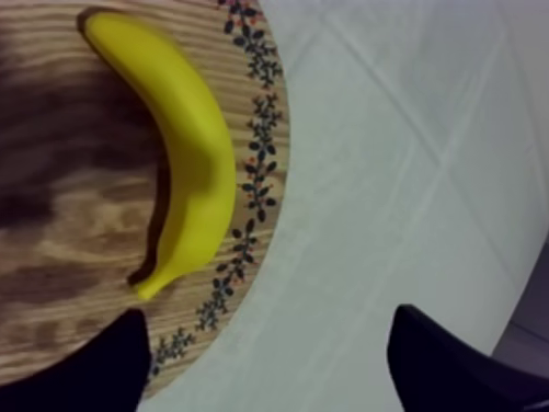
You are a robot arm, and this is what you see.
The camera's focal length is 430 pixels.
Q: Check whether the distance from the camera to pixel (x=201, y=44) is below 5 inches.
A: nope
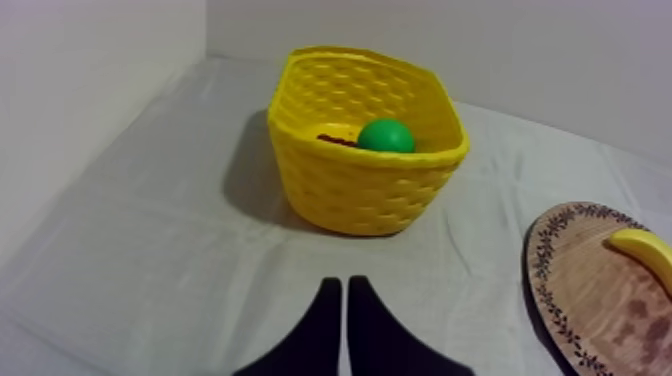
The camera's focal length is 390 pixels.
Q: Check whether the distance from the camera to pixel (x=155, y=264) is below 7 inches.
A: nope
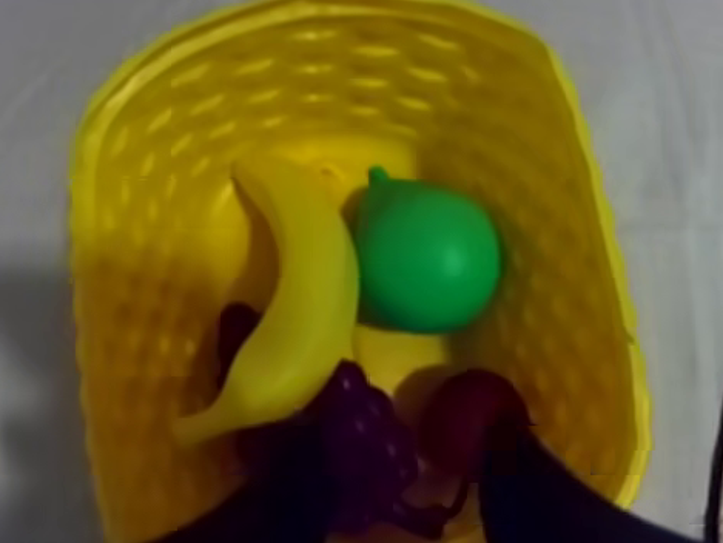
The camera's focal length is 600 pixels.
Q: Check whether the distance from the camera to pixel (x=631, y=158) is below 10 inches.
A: nope
